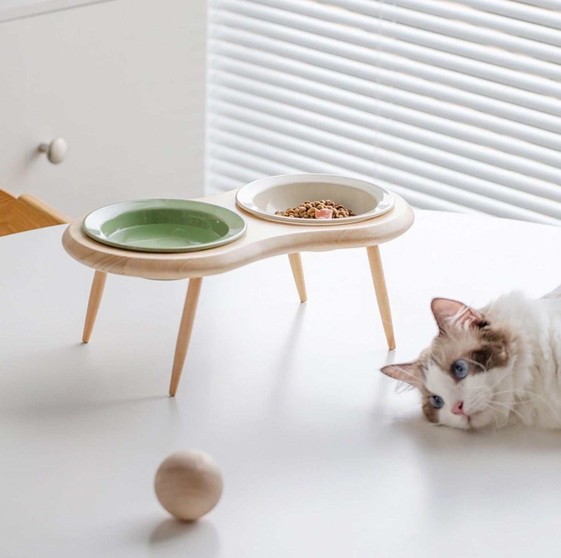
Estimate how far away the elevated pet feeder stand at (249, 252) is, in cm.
142.5
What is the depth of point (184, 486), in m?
1.234
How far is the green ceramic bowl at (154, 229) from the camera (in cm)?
148.2
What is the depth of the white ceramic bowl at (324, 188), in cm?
157.6
